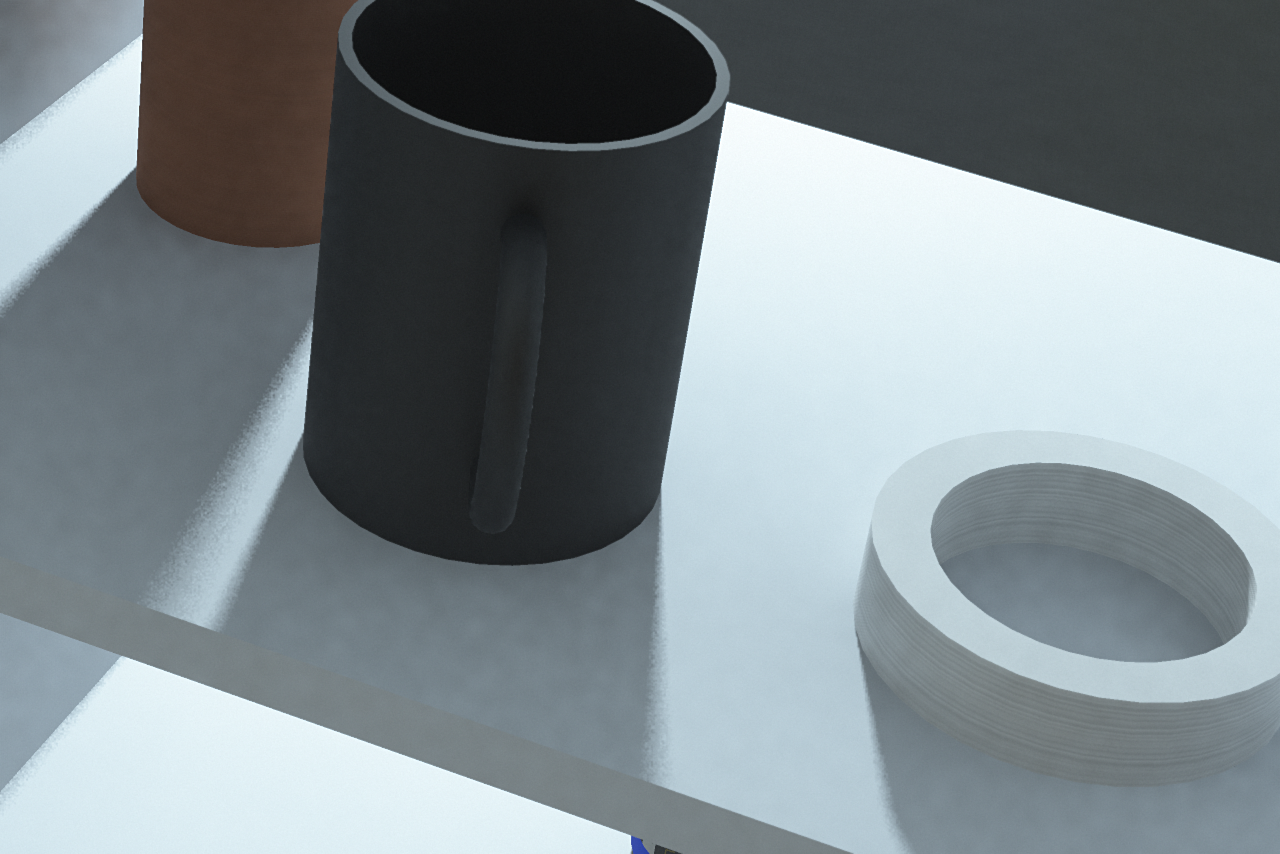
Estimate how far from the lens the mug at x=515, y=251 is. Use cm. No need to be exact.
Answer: 61cm
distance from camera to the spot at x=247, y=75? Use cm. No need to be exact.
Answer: 75cm
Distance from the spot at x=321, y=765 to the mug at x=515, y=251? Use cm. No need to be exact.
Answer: 40cm
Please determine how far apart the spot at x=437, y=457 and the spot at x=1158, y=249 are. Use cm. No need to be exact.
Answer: 28cm
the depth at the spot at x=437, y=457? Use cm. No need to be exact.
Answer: 66cm
